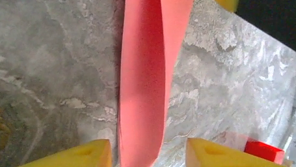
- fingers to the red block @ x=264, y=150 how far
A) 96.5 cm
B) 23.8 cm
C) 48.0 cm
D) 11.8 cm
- B
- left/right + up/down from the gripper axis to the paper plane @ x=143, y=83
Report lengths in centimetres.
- Left by 0.1 cm, up by 1.4 cm
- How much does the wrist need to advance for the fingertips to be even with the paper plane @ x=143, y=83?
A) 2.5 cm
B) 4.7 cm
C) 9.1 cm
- A
